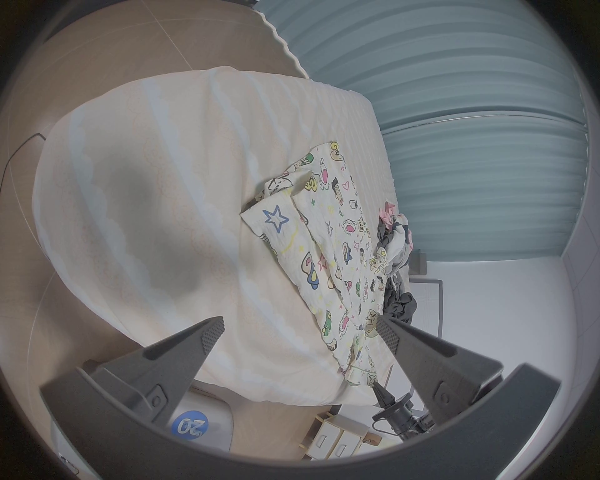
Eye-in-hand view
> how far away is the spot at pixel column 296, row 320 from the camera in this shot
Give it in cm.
21.0
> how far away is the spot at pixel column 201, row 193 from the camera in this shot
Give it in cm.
12.7
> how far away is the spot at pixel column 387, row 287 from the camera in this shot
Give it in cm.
72.9
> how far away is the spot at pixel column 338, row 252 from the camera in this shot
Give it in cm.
31.7
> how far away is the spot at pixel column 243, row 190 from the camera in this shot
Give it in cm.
16.2
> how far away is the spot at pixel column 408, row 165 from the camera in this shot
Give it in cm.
118.9
